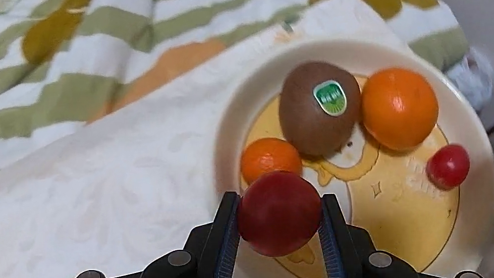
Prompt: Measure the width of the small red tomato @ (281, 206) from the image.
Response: 31 millimeters

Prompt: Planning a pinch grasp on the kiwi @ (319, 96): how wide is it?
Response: 50 millimeters

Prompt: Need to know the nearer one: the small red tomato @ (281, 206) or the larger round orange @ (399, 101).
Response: The small red tomato

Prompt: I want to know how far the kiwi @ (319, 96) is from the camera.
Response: 177 millimeters

